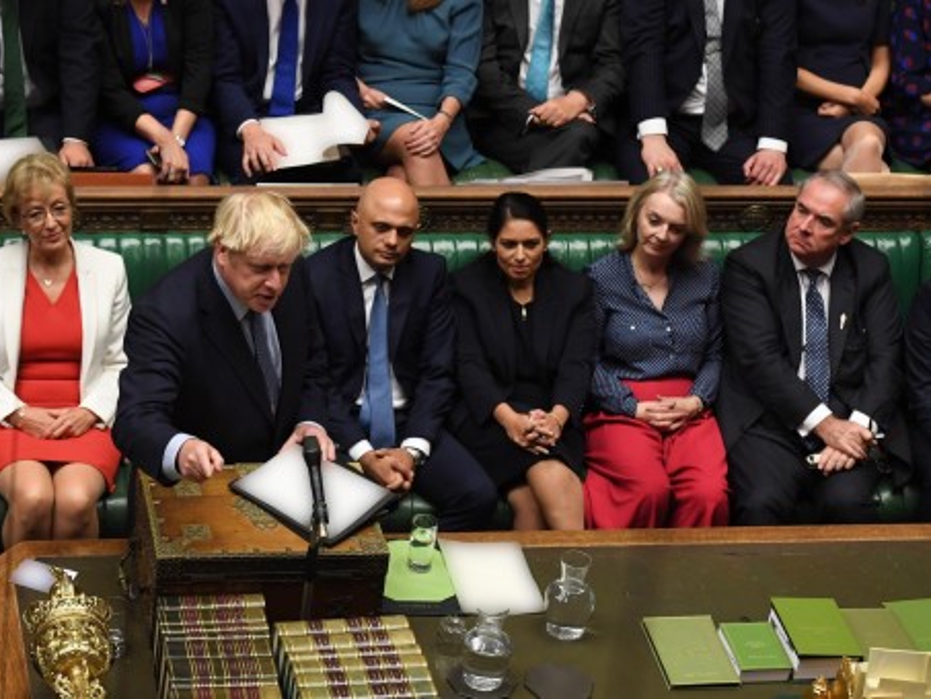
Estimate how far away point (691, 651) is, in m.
3.385
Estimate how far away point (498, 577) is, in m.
3.596
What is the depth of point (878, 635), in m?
3.467
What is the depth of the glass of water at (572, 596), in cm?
344.1
